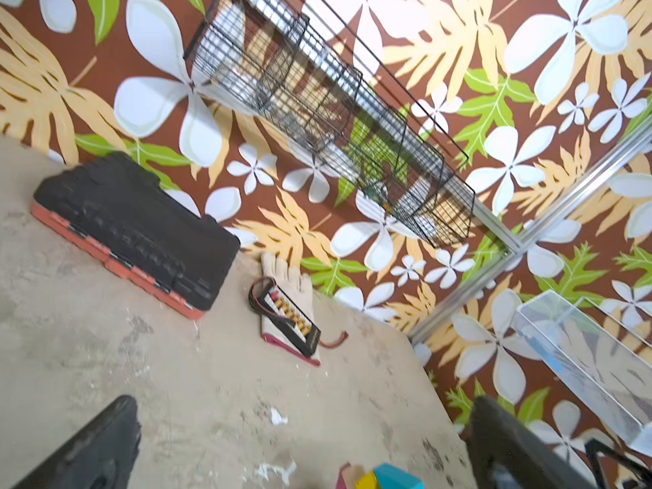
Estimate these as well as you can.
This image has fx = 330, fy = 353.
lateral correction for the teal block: Right
